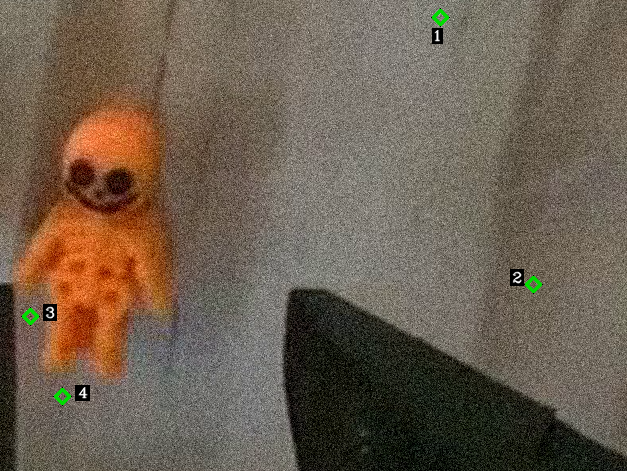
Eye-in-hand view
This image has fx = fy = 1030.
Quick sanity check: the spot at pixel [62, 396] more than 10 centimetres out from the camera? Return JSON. {"result": true}
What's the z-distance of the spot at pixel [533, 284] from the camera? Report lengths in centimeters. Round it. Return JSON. {"result_cm": 14}
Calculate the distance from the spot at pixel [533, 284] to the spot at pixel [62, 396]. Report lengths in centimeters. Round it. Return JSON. {"result_cm": 6}
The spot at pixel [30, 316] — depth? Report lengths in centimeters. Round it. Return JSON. {"result_cm": 14}
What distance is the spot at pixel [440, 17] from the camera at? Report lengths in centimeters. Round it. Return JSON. {"result_cm": 13}
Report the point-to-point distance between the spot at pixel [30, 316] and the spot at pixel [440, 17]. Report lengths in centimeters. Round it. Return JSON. {"result_cm": 7}
